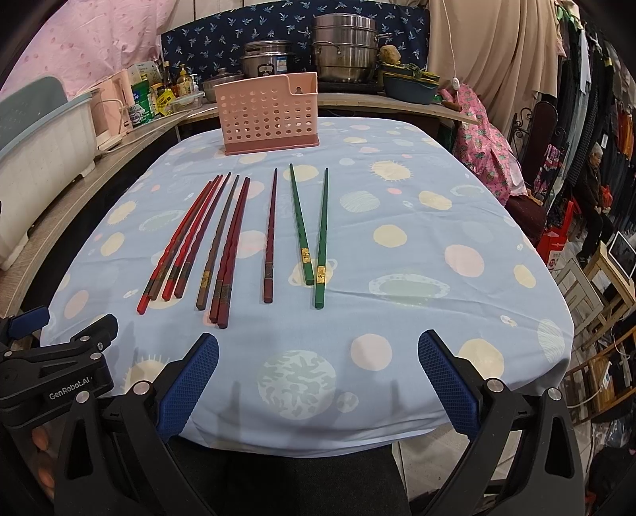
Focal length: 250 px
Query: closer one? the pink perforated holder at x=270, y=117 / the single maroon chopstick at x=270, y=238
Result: single maroon chopstick
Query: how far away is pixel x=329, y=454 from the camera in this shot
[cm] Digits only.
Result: 14.4
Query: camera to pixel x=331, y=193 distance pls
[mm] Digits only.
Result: 305
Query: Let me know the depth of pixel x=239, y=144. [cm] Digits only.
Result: 41.2
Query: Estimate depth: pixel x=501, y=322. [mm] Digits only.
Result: 172
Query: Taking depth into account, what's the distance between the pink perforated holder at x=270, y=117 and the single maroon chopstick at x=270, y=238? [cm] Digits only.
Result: 27.5
